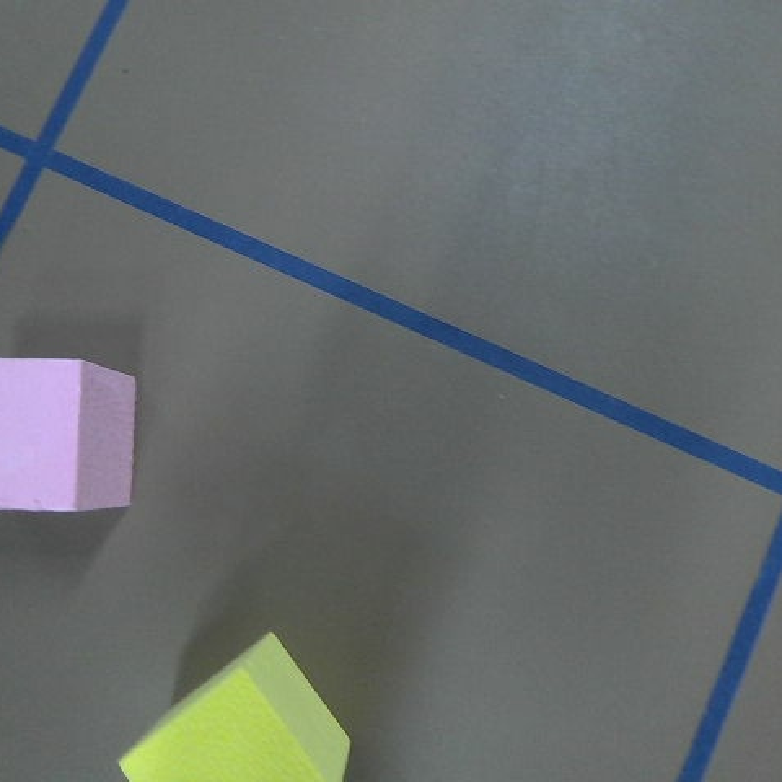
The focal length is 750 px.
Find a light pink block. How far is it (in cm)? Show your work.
Pixel: (21, 434)
Edge pixels: (26, 511), (32, 359)
Apparent size = √((32 - 26)² + (511 - 359)²) = 152 px
Physical size ≈ 6.1 cm
Depth = focal length · physical size / apparent size = 750 · 6.1 / 152 = 30.1 cm
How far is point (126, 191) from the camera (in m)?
0.374
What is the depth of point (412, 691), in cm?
34.5
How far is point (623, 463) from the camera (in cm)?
35.3
